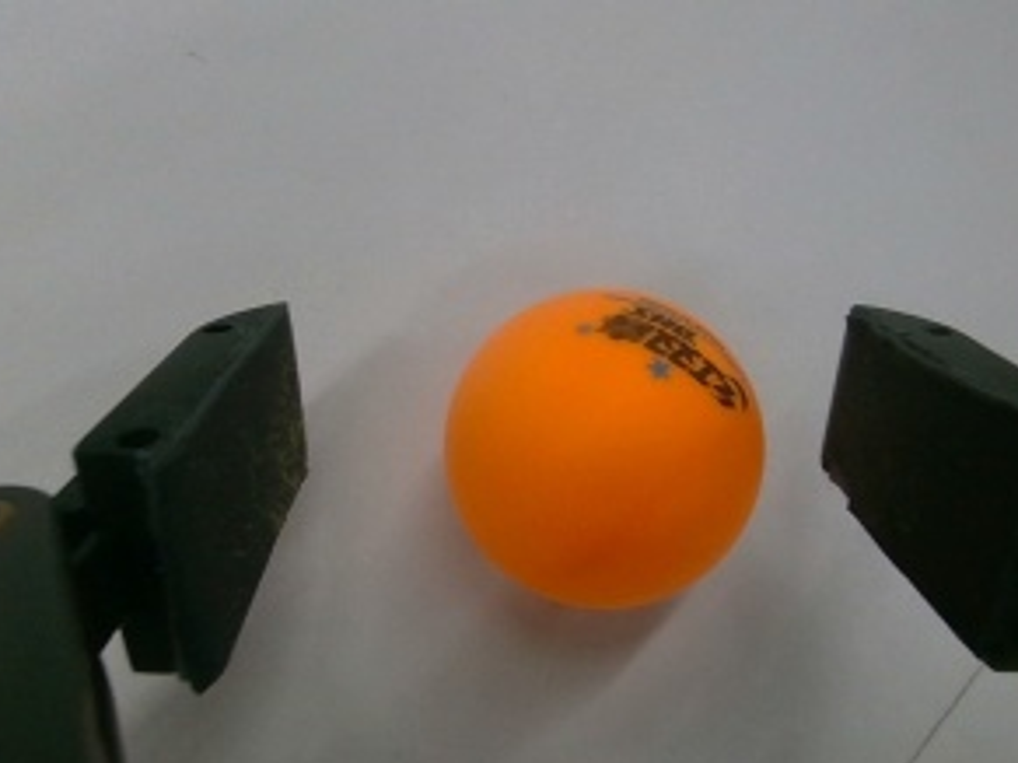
* **the orange ping-pong ball at (x=606, y=453) width estimate:** 0.037 meters
